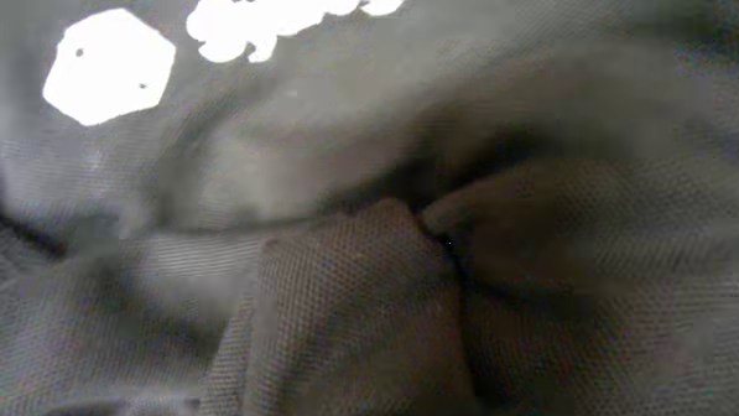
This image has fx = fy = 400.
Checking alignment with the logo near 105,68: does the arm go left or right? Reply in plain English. Aligning the TCP with the logo near 105,68 requires a shift to the left.
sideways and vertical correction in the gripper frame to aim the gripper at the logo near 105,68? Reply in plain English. Aligning the claw with the logo near 105,68 in the end effector's frame takes 8 cm left and 6 cm up.
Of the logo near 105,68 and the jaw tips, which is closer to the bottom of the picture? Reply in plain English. The jaw tips are closer to the bottom edge than the logo near 105,68.
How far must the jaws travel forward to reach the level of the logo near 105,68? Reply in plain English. In the gripper's forward direction, the gap from the tips to the logo near 105,68 measures 4 cm.
